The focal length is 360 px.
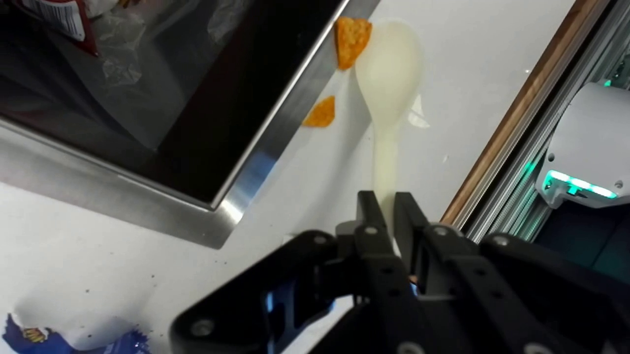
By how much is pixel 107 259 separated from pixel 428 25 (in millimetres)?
208

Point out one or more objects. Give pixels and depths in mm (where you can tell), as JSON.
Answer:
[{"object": "blue wrapper", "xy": [53, 342]}, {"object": "pale plastic spoon", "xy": [391, 69], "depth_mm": 194}]

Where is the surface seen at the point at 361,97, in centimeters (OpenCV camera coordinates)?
(2.4, -4.5, 20.2)

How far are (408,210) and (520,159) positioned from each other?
0.38m

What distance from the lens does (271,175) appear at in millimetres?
181

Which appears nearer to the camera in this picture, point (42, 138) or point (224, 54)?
point (42, 138)

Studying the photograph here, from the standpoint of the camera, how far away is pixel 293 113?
174mm

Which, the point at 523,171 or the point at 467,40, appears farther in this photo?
the point at 523,171

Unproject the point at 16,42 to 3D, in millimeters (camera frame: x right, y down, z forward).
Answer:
(-298, -135, 358)

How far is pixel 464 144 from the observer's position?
1.002ft

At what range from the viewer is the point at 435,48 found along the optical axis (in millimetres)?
228

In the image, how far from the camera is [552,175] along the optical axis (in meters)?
0.49

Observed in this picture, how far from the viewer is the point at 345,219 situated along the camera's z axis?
23.4cm

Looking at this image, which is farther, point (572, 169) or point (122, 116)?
point (572, 169)

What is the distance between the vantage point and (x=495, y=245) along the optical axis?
0.12 metres

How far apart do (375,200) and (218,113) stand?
0.10m

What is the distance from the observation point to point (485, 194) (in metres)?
0.46

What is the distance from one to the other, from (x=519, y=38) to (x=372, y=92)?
7.29 inches
